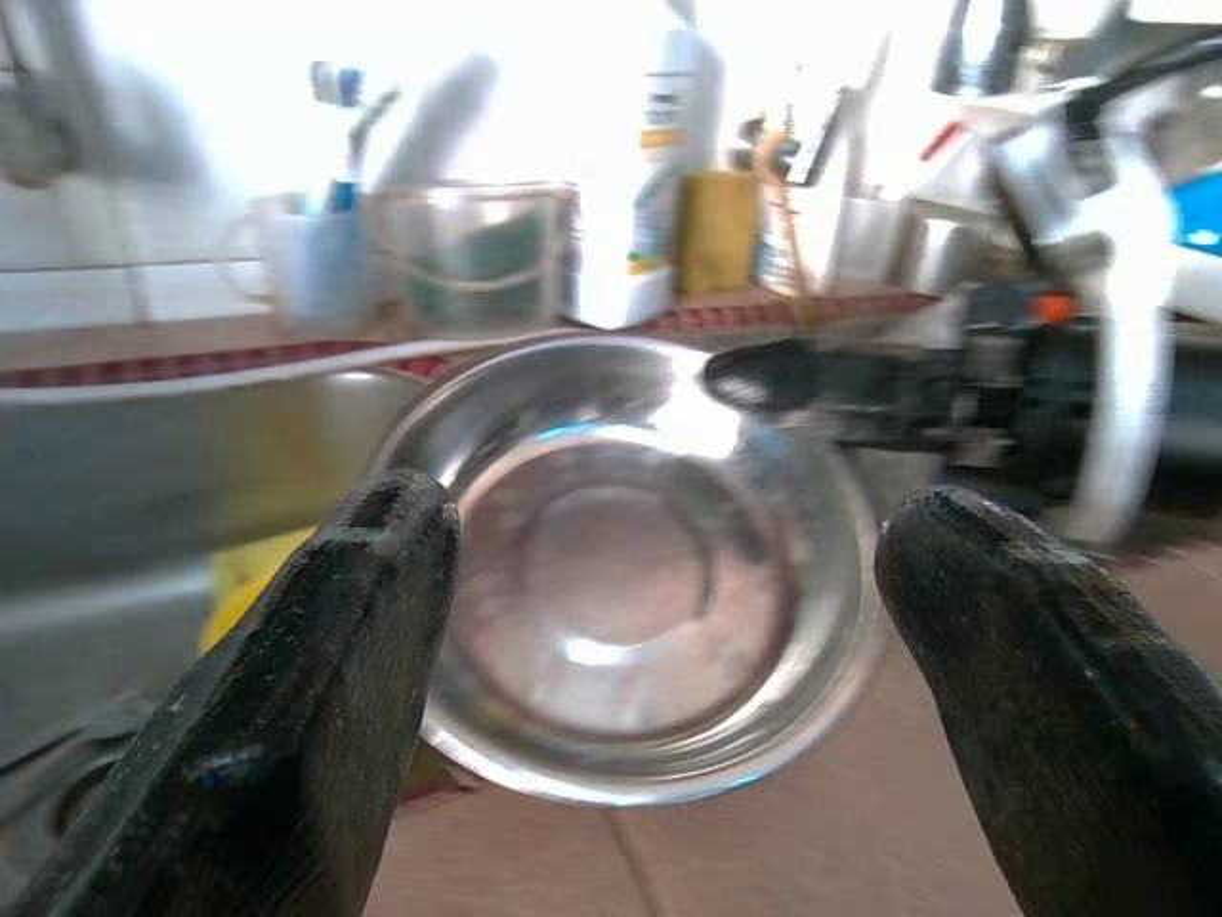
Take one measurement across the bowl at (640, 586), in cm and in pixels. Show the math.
True span ≈ 12.7 cm
Edges: (596, 336), (679, 799)
Span in pixels = √((679 − 596)² + (799 − 336)²) = 470 px
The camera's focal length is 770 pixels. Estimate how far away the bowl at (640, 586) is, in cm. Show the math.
Distance from the camera = focal length × true span / span in pixels = 770 × 12.7 / 470 = 20.8 cm
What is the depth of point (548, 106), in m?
0.52
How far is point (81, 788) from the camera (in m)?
0.39
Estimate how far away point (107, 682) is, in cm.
44.4
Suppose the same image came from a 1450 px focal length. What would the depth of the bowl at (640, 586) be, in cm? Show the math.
Distance from the camera = focal length × true span / span in pixels = 1450 × 12.7 / 470 = 39.2 cm
